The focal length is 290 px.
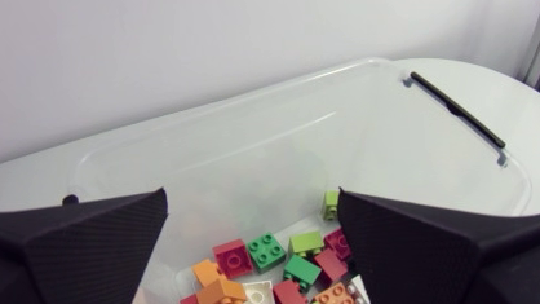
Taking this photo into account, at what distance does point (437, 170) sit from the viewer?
231 mm

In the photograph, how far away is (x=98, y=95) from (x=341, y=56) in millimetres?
458

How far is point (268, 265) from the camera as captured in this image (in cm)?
28.3

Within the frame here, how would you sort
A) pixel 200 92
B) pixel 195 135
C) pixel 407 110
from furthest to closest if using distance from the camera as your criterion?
1. pixel 200 92
2. pixel 407 110
3. pixel 195 135

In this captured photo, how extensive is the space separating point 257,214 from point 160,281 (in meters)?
0.117

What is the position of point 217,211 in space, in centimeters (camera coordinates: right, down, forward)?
(-4.7, 5.5, 26.2)

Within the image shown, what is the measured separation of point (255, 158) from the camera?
246 millimetres

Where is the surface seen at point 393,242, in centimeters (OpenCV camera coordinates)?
(3.4, 2.6, 7.4)

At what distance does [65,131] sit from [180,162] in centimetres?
34.4

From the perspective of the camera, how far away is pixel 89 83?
14.86 inches

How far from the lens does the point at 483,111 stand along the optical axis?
48.9 centimetres

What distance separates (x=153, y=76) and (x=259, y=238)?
295 mm

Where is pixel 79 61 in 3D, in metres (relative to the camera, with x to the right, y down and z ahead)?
(-0.277, -0.126, 0.346)

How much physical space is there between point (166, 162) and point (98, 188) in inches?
2.12

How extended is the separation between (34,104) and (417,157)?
0.526 meters

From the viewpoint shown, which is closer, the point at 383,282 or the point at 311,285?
the point at 383,282

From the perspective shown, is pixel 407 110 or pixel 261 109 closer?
pixel 261 109

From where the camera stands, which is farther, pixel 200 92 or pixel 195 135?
pixel 200 92

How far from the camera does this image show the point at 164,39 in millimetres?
387

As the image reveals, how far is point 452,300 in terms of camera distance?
0.046 meters

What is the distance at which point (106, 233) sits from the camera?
0.212 ft

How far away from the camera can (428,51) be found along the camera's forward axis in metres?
0.668

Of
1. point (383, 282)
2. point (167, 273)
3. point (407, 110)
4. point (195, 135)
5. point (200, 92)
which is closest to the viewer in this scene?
point (383, 282)
